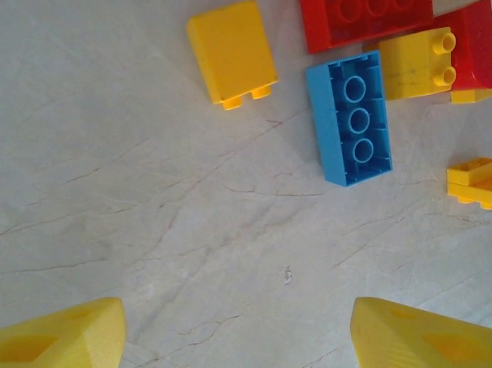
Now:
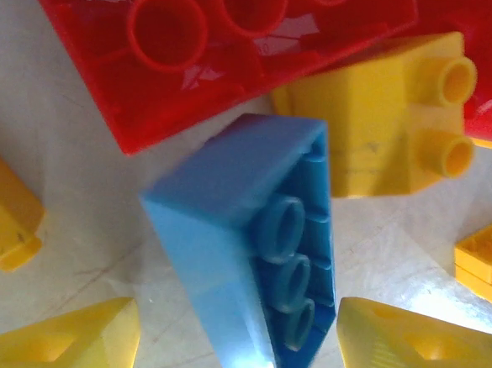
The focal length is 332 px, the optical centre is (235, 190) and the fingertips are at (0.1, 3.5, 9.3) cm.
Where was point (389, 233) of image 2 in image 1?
[411, 147]
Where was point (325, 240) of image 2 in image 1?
[381, 113]
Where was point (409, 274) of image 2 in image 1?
[420, 180]
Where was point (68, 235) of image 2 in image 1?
[285, 95]
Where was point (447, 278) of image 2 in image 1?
[442, 192]
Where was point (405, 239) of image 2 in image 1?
[420, 155]
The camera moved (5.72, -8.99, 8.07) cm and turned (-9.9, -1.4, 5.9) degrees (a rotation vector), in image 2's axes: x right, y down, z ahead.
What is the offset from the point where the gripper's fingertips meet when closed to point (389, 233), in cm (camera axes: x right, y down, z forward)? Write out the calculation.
Match in image 1: (411, 147)
Lens distortion: small
Corrected for the turn = (411, 147) rotated by (9.9, 1.4, -5.9) degrees = (421, 66)
Shift in y = 66 - 233 = -167 px
Pixels from centre = 66 - 190 = -124 px
Depth = (focal length · move down - pixels from centre · move ahead) / shift = (332 · (-8.99) - (-124) · 8.07) / (-167) = (-2984.68 - (-1000.68)) / (-167) = -1984 / (-167) = 11.9 cm
Right of the camera = (x - centre x) · depth / focal length = (389 - 235) · 11.9 / 332 = 5.5 cm
Down from the camera = (y - centre y) · depth / focal length = (233 - 190) · 11.9 / 332 = 1.5 cm
Offset = (right, down, depth) - fingertips = (5.5, 1.5, 11.9) - (0.1, 3.5, 9.3) = (5.4, -2.0, 2.6) cm
Between the fingers? no
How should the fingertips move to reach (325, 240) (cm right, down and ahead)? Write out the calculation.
Match in image 1: (381, 113)
Lens distortion: small
Corrected for the turn = (381, 113) rotated by (9.9, 1.4, -5.9) degrees = (388, 32)
Shift in y = 32 - 240 = -208 px
Pixels from centre = 32 - 190 = -158 px
Depth = (focal length · move down - pixels from centre · move ahead) / shift = (332 · (-8.99) - (-158) · 8.07) / (-208) = (-2984.68 - (-1275.06)) / (-208) = -1709.62 / (-208) = 8.2 cm
Right of the camera = (x - centre x) · depth / focal length = (325 - 235) · 8.2 / 332 = 2.2 cm
Down from the camera = (y - centre y) · depth / focal length = (240 - 190) · 8.2 / 332 = 1.2 cm
Offset = (right, down, depth) - fingertips = (2.2, 1.2, 8.2) - (0.1, 3.5, 9.3) = (2.1, -2.3, -1.1) cm
Between the fingers? no
